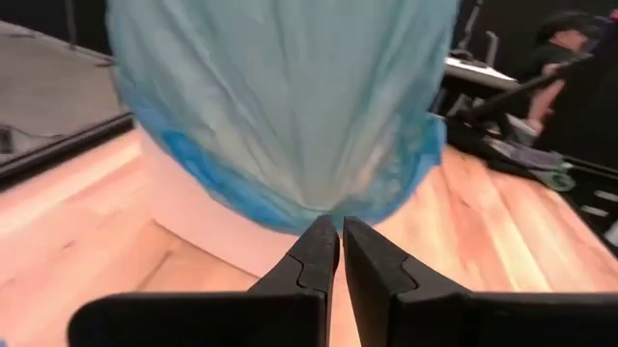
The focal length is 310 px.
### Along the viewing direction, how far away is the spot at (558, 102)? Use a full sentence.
The camera is separated from the spot at (558, 102) by 0.649 m.

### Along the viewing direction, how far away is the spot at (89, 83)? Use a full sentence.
The camera is separated from the spot at (89, 83) by 2.266 m.

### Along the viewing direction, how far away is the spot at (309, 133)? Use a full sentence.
The camera is separated from the spot at (309, 133) by 0.178 m.

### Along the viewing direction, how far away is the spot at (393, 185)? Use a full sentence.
The camera is separated from the spot at (393, 185) by 0.198 m.

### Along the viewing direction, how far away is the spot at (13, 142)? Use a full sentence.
The camera is separated from the spot at (13, 142) by 1.546 m.

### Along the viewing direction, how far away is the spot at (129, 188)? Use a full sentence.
The camera is separated from the spot at (129, 188) by 0.337 m.

